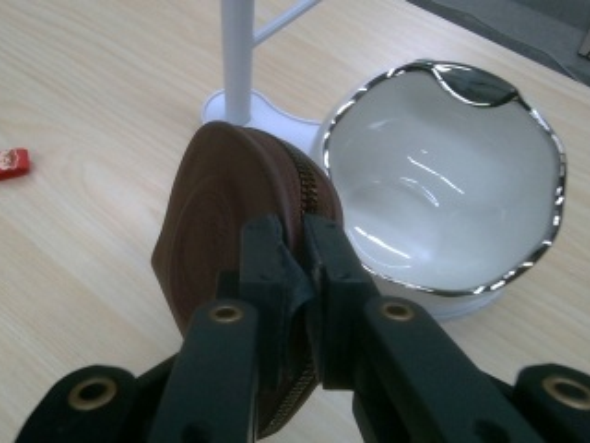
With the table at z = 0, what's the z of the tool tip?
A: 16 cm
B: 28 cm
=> A
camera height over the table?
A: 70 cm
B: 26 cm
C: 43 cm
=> B
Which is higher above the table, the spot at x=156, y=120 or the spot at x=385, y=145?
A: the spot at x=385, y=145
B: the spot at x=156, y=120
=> A
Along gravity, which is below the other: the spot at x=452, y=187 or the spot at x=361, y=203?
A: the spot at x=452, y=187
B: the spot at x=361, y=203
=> B
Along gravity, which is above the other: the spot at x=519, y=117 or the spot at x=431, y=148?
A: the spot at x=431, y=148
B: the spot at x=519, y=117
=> B
